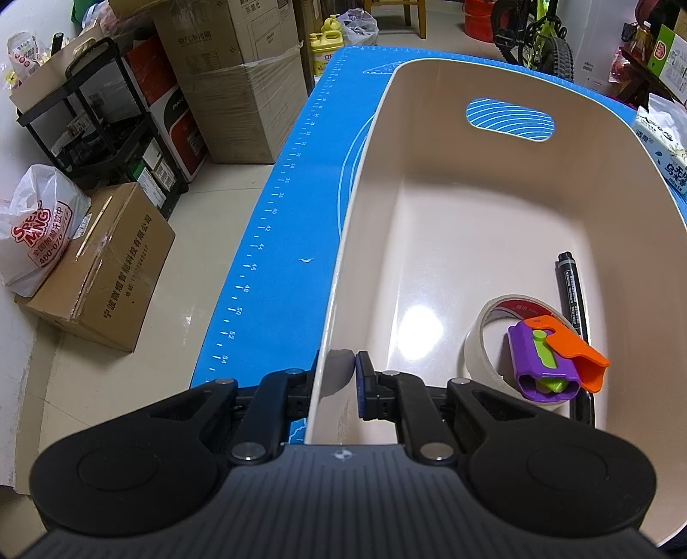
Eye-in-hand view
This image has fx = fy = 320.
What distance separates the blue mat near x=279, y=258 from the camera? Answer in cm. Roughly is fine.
26 cm

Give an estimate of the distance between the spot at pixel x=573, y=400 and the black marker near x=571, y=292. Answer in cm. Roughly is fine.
9 cm

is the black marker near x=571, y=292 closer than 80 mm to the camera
no

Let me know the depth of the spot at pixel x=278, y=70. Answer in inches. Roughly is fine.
32 in

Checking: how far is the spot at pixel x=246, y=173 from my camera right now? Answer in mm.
973 mm

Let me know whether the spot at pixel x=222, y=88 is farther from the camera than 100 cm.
no

